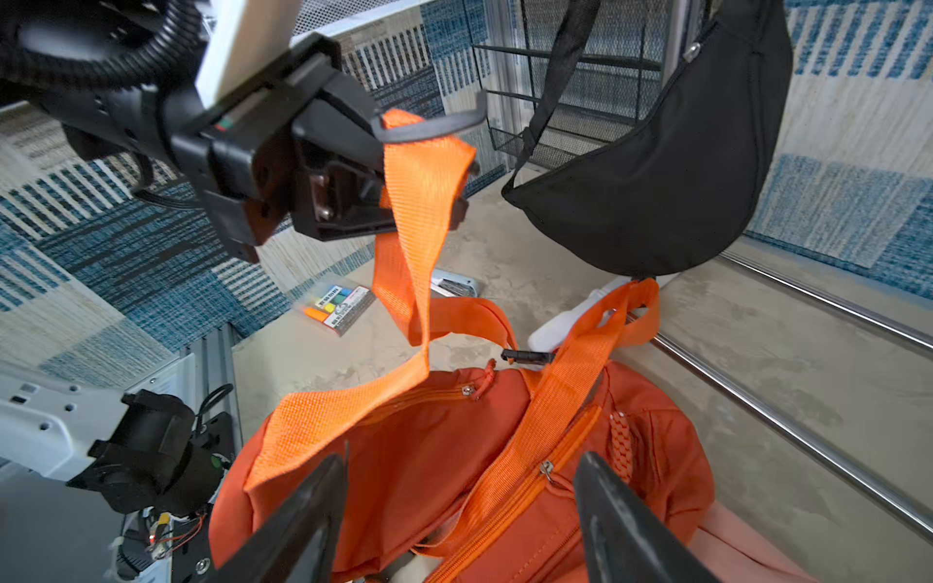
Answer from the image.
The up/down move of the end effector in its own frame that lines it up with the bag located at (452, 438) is 20.1 cm down.
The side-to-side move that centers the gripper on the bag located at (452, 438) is 1.2 cm left.
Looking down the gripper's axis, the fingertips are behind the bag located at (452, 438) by 18.2 cm.
